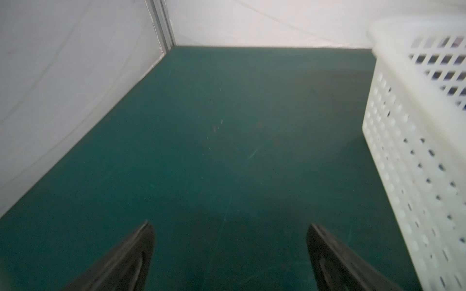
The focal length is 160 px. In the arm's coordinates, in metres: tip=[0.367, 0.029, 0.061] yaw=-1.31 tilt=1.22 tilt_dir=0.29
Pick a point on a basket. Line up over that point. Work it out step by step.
Basket: at (415, 117)
Where the gripper would land: (235, 253)
Error right in the image ≈ 0.113 m
Error up in the image ≈ 0.048 m
Image right, in the arm's axes = (cos(yaw), sin(yaw)) = (cos(-1.31), sin(-1.31)) = (0.258, -0.966)
Image up, in the arm's axes = (-sin(yaw), cos(yaw)) = (0.966, 0.258)
Move = error right * image right + error up * image up = 0.113 * (0.258, -0.966) + 0.048 * (0.966, 0.258) = (0.076, -0.097) m
Target = tip + move = (0.367, 0.029) + (0.076, -0.097) = (0.443, -0.068) m
Distance to move = sqrt(0.076^2 + (-0.097)^2) = 0.123 m
Already lined up (within 0.02 m)? 0.123 >= 0.02, so no
